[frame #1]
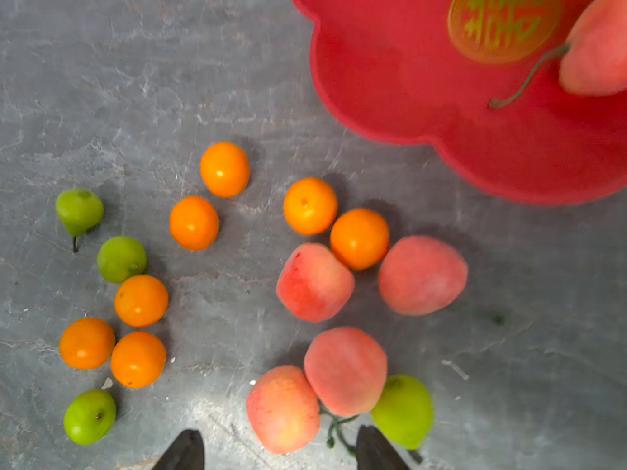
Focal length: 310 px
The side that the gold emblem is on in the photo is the right.
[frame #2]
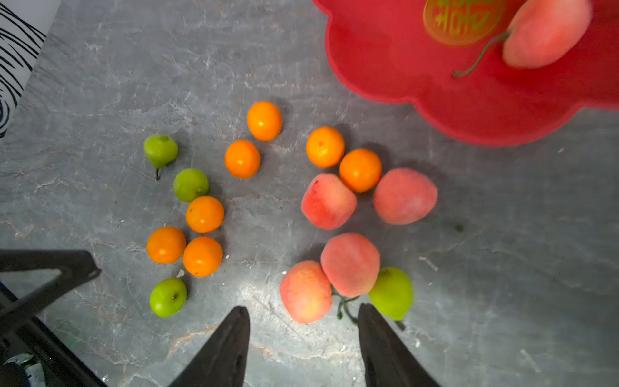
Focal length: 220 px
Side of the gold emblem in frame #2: right.
